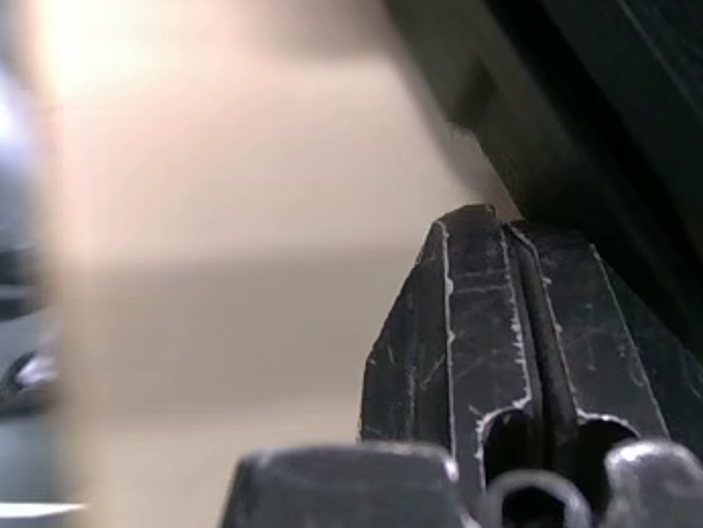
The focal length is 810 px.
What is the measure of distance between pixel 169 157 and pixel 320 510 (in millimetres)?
71

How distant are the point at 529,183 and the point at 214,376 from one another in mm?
47

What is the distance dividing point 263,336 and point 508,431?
0.158 feet

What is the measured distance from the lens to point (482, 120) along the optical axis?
116 mm

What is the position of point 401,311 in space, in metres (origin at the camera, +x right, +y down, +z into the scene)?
(0.005, 0.004, 0.076)

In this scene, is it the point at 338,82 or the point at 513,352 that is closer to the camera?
the point at 513,352

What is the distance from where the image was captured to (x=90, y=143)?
0.11 metres

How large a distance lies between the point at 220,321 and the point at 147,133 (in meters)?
0.03

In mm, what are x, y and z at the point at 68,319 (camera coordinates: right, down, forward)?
(-34, 7, 101)

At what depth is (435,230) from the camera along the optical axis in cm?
8.8

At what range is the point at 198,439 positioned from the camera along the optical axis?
9.8cm

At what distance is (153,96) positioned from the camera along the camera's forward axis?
0.12 m

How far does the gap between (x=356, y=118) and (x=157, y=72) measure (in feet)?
0.10

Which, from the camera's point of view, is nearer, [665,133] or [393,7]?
[665,133]

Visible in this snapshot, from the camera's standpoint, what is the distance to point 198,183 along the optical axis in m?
0.11

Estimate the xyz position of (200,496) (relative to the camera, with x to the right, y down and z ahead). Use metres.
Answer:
(-0.017, 0.026, 0.095)

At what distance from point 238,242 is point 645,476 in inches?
2.67

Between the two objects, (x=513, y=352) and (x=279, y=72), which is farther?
(x=279, y=72)

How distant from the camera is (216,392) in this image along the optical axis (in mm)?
100

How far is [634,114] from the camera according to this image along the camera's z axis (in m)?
0.08

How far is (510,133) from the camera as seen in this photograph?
106 mm
